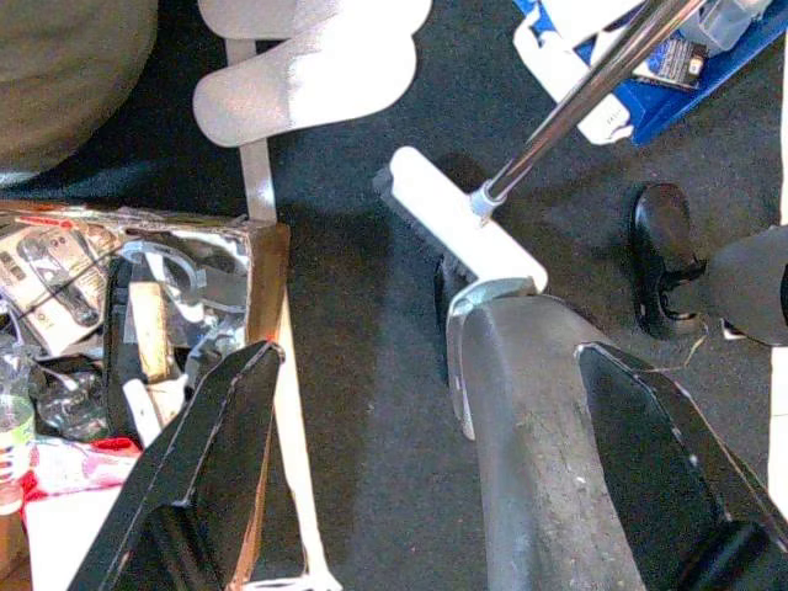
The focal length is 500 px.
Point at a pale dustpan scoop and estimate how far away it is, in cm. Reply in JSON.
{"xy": [337, 73], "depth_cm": 57.0}
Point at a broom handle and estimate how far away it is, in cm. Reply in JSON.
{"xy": [595, 89], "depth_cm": 27.1}
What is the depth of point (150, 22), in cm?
50.0
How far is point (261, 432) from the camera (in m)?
0.10
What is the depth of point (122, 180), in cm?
60.0
